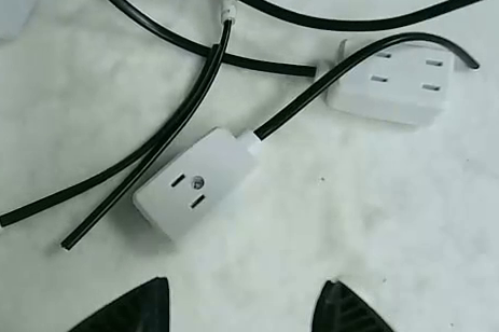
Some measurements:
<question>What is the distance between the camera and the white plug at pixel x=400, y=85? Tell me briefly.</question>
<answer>Around 20.6 cm.</answer>
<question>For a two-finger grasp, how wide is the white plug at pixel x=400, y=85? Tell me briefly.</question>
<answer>4.1 cm</answer>
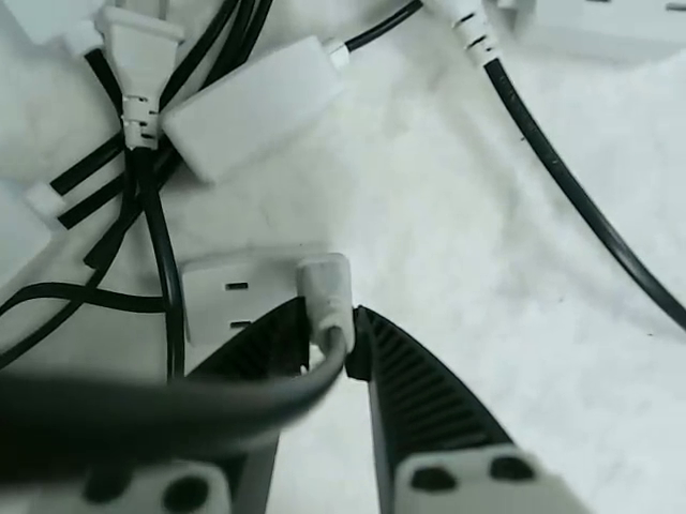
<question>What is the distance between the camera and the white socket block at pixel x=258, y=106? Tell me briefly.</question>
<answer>Around 12.8 cm.</answer>
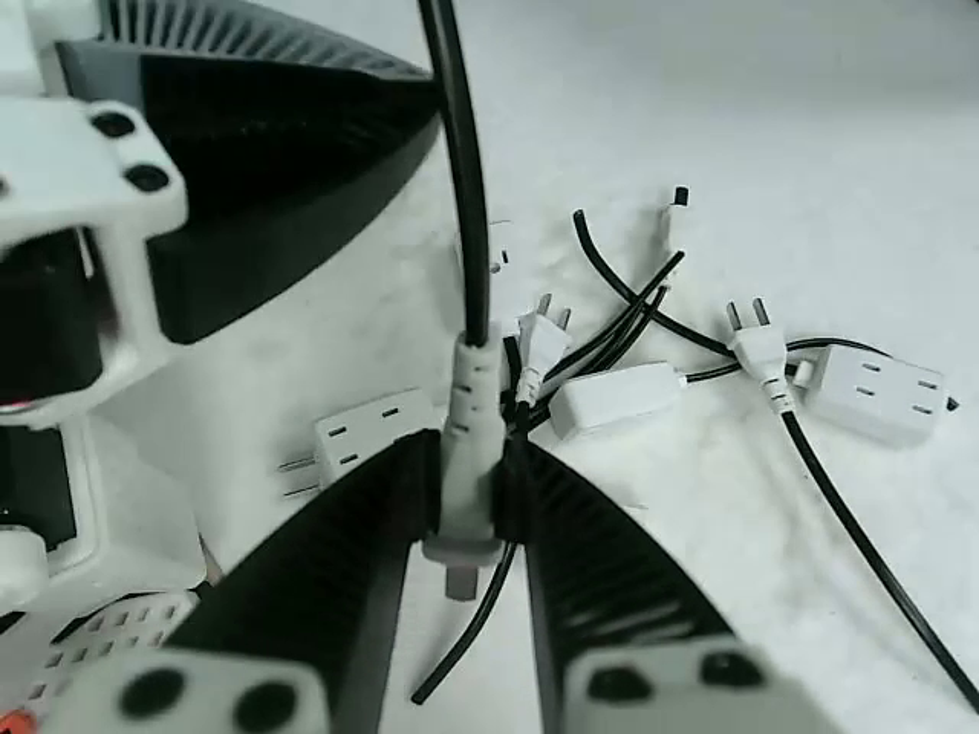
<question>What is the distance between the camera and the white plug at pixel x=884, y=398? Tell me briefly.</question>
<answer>Around 27.8 cm.</answer>
